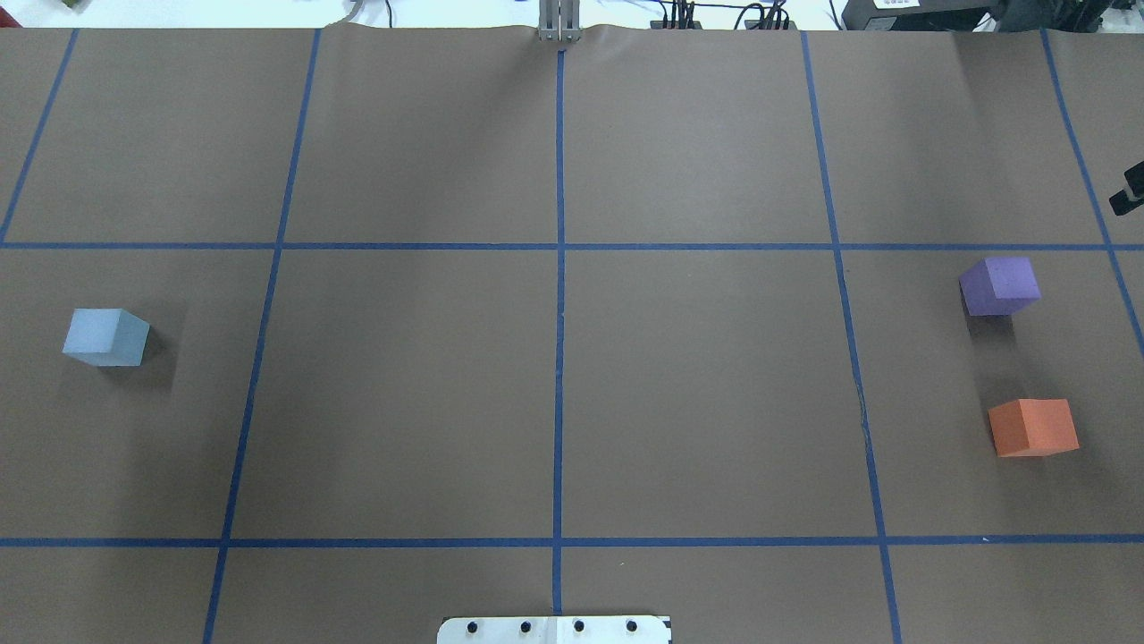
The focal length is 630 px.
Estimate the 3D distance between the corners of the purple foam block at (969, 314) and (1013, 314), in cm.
5.1
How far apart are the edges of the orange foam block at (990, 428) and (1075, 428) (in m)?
0.09
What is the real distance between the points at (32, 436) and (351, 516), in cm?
42.2
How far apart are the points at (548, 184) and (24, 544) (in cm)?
79.5
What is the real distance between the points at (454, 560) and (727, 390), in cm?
40.5
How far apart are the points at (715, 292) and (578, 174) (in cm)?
27.1
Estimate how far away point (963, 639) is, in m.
0.73
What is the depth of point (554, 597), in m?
0.74
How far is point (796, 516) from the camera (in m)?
0.77
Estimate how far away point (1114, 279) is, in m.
0.89
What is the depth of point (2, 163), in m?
0.93
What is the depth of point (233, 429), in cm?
80.0
